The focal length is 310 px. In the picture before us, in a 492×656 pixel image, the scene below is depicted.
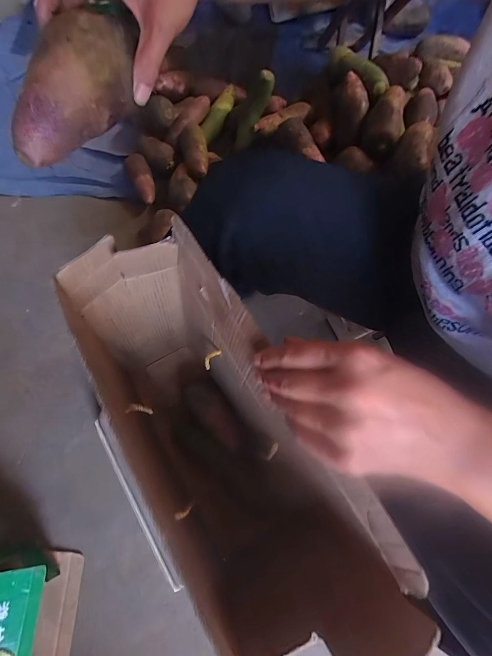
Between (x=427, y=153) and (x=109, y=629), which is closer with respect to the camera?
(x=109, y=629)

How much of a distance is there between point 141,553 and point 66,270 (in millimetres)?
563

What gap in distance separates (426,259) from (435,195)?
0.056 m

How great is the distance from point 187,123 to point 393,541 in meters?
1.028

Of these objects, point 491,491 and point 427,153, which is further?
point 427,153

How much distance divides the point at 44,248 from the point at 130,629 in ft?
2.797

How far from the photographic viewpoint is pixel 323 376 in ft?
0.629

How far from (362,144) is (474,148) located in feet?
2.026

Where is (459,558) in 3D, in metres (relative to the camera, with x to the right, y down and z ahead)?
(0.191, 0.211, 0.300)

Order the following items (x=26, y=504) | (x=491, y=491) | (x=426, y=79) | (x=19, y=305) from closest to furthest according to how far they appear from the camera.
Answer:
(x=491, y=491), (x=26, y=504), (x=19, y=305), (x=426, y=79)

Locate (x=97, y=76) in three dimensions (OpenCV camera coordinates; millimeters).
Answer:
(-118, -196, 231)

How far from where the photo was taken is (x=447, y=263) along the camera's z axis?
28.4cm

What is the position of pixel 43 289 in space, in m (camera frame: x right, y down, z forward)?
(-0.526, -0.098, 0.733)

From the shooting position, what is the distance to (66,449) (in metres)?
0.596

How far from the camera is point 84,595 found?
513 millimetres

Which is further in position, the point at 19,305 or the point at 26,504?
the point at 19,305

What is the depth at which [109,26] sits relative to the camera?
0.236m

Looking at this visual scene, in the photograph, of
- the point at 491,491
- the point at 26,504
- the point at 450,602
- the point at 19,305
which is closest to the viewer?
the point at 491,491

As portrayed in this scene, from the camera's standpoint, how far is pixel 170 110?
0.869m

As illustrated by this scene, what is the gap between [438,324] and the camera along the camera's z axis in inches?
13.19

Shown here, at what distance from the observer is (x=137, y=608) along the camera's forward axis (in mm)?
519

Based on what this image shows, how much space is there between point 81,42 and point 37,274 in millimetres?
689

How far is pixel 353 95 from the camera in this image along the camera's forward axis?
78.5 centimetres
